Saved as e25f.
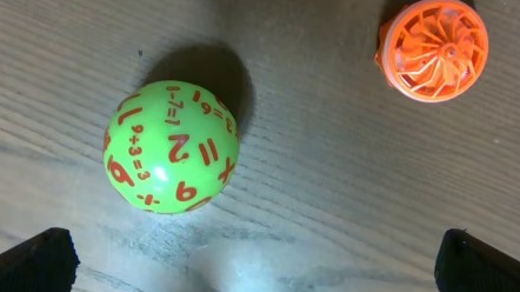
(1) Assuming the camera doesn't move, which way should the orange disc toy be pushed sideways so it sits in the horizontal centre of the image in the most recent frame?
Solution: Left
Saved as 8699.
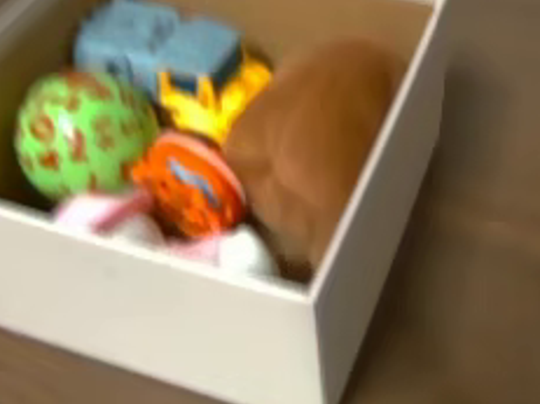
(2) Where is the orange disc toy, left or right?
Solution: Left
